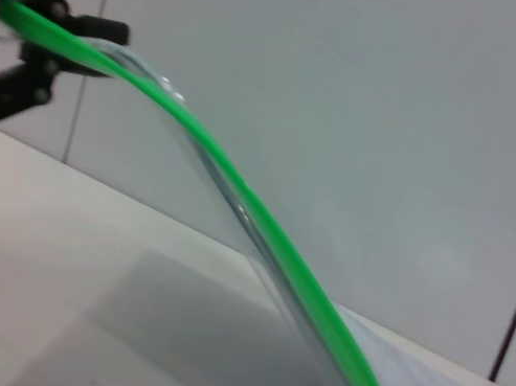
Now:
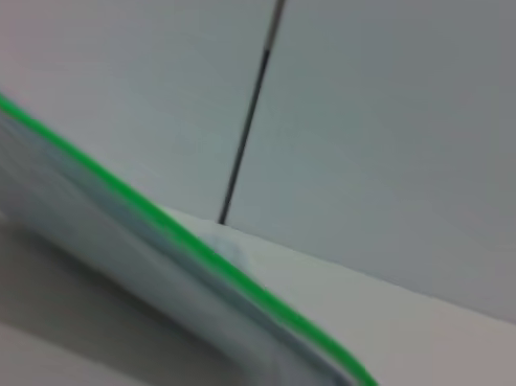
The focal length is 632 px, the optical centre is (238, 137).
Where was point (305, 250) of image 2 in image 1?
out of view
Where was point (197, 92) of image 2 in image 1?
[477, 242]
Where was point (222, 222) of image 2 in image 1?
[492, 379]
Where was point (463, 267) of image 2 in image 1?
out of view
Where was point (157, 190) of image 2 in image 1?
[423, 334]
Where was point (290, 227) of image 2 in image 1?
out of view
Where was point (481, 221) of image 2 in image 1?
out of view
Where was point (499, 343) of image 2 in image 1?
out of view
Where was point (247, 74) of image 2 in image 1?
out of view
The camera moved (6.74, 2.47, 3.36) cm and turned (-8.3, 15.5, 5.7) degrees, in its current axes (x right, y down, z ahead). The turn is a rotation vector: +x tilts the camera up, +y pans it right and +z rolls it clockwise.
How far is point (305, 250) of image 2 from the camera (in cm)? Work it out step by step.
Match in image 1: out of view, so can't triangulate
Estimated depth ~ 41.6 cm
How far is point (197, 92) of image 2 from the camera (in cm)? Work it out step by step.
Match in image 1: (477, 242)
Lens distortion: small
Without the rotation = (477, 242) rotated by (8.3, -15.5, -5.7) degrees = (298, 131)
Shift in x = 298 - 197 = 101 px
Pixels from centre = 298 - 238 = 60 px
Depth = (focal length * move right - pixels from centre * move ahead) / shift = (632 * 6.74 - 60 * 3.36) / 101 = (4259.68 - 201.6) / 101 = 4058.08 / 101 = 40.2 cm
